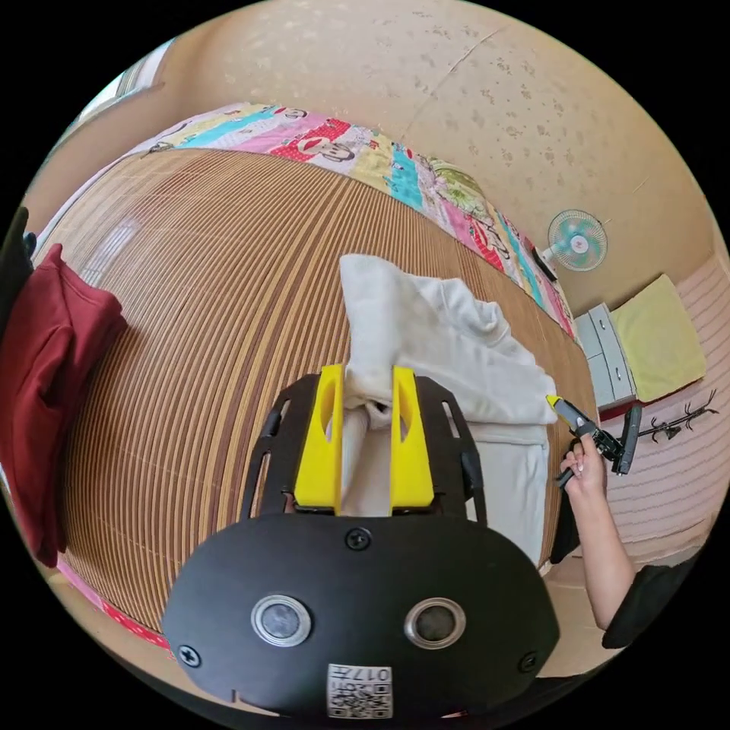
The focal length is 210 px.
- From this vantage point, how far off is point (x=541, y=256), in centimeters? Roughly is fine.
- About 104 cm.
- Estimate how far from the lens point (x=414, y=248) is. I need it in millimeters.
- About 405 mm.
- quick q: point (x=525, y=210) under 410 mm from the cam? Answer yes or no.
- No.
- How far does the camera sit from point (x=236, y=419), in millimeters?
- About 182 mm.
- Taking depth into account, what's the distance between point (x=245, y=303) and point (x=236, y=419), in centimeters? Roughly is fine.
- About 14 cm.
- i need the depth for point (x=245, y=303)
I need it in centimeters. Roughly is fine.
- About 22 cm.
